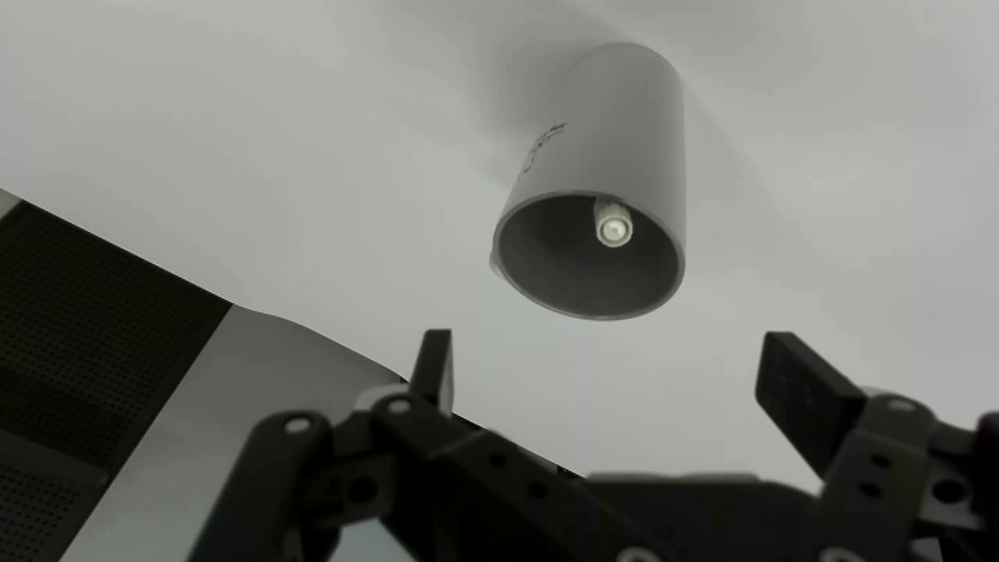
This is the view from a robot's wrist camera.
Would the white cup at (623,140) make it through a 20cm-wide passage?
yes
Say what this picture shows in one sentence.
A grey-white cylinder with an open end and a small pale rod-like object inside it sits against a white surface, with dark gripper jaws in the foreground.
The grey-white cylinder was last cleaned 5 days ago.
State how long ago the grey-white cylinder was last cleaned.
5 days ago
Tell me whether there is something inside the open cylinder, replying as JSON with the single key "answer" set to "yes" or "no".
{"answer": "yes"}
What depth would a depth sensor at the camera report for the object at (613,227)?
It's roughly 21.4cm from the lens.
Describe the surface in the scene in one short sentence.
It is a smooth, plain white surface with a slightly wavy edge.
